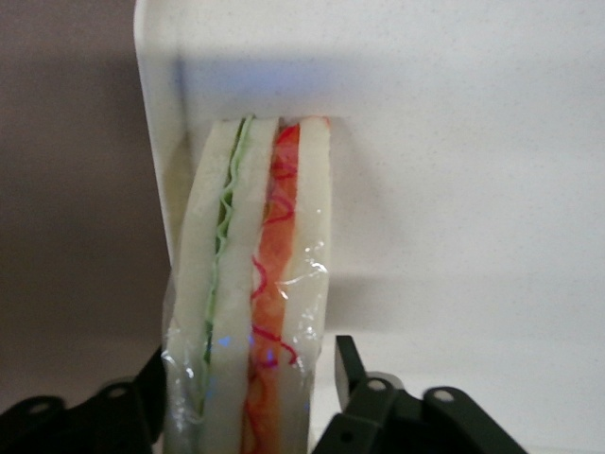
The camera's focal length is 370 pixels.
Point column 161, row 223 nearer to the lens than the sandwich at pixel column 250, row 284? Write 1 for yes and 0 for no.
0
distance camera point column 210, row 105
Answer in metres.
around 0.145 metres
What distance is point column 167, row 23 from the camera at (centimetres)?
around 13.1 centimetres
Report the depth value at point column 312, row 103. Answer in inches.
around 5.6 inches
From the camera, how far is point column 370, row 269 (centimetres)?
around 17.5 centimetres
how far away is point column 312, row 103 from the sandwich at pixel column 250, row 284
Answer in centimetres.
around 7.3 centimetres
